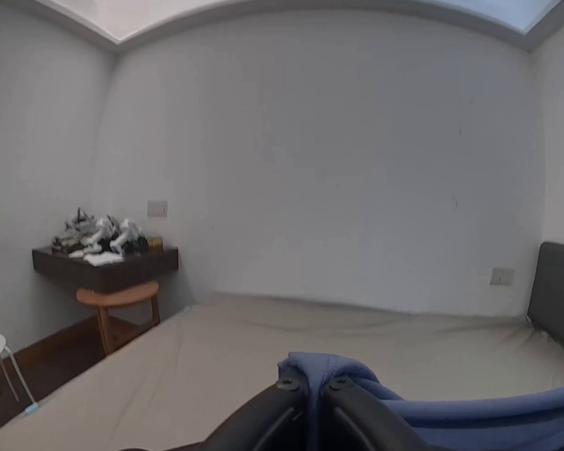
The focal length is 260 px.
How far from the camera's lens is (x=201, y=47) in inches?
58.71

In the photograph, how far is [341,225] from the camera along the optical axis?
1.32m

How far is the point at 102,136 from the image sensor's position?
5.756 feet

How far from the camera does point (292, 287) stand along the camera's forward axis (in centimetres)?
140.9

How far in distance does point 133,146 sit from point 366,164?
1598 mm

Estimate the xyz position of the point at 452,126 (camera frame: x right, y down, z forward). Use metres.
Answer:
(0.911, -0.583, 1.146)

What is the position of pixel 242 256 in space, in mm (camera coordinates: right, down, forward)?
(-232, 176, 1474)

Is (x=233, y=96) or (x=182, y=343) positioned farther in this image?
(x=233, y=96)

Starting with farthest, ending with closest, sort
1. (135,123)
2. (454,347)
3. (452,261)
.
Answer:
(135,123)
(452,261)
(454,347)

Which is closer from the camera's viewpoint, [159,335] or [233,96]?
[159,335]

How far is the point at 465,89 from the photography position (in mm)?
1104

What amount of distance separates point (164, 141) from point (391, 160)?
1.41 meters

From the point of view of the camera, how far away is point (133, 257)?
125.4 cm

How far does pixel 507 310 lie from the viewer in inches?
42.53

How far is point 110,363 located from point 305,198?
116.8 centimetres

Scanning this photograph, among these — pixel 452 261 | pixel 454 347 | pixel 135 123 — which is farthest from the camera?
pixel 135 123

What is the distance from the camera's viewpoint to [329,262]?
1349 millimetres

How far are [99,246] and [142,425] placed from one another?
3.785ft

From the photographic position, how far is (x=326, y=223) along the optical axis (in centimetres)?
134.3

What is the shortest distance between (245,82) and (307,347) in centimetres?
147.3

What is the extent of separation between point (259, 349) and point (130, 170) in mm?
1559

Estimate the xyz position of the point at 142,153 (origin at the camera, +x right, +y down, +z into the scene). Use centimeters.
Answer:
(-98.9, -52.7, 163.1)

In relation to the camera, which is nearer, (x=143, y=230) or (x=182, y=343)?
(x=182, y=343)
